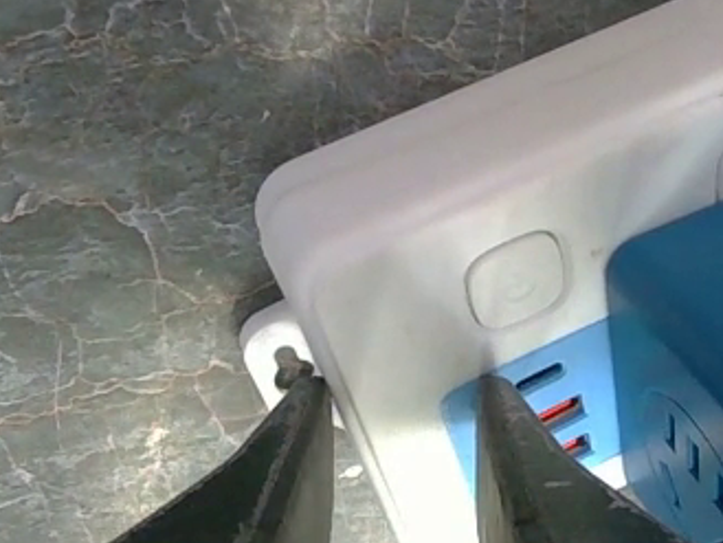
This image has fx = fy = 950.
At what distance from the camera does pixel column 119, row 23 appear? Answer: 130 mm
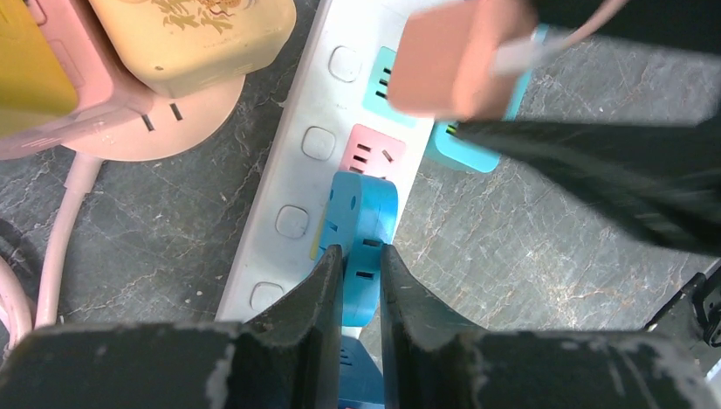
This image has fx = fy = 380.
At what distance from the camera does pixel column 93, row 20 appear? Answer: 112 mm
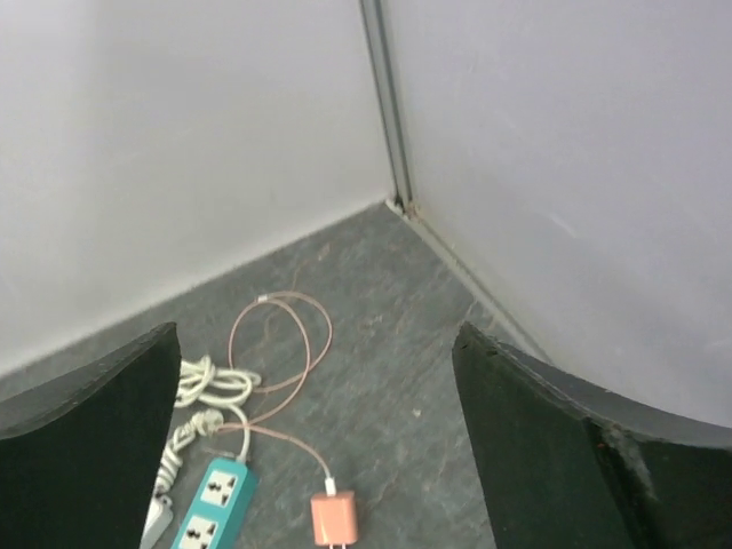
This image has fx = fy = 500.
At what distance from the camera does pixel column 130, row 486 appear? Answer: 106 mm
